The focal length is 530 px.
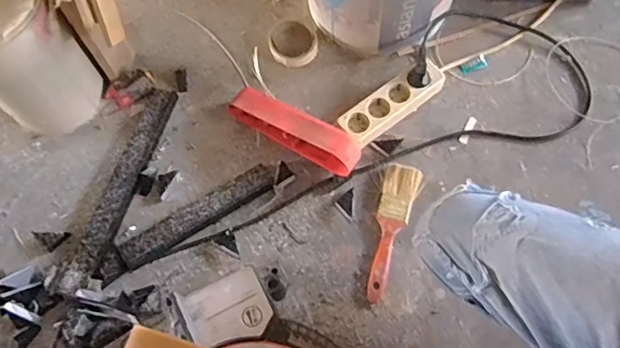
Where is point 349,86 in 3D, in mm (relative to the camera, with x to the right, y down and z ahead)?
(69, -153, 933)

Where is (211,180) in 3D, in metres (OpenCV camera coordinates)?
(-0.161, 0.011, 0.870)

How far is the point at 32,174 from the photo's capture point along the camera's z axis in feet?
2.913

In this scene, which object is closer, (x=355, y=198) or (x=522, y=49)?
(x=355, y=198)

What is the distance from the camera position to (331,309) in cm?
78.1

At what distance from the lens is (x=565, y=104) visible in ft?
2.889

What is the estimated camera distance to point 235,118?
2.979ft

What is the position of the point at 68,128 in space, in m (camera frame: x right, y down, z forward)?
(-0.411, -0.078, 0.906)

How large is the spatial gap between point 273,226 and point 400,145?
9.65 inches

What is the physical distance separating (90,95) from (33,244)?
0.854 feet

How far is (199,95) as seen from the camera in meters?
0.938

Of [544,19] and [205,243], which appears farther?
[544,19]

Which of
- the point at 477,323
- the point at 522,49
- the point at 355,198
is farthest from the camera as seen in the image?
the point at 522,49

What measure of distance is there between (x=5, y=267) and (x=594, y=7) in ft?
3.576

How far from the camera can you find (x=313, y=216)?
0.839 meters

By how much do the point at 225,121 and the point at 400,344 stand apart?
46.1 centimetres

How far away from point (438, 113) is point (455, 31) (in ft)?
0.564

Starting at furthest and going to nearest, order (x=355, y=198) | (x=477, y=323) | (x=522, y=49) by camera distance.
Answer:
(x=522, y=49) > (x=355, y=198) > (x=477, y=323)

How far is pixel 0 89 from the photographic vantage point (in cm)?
79.9

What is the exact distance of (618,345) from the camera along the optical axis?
50.4 cm

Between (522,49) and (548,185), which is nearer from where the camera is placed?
(548,185)

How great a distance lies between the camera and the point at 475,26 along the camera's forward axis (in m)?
0.958

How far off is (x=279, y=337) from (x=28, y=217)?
1.506 feet
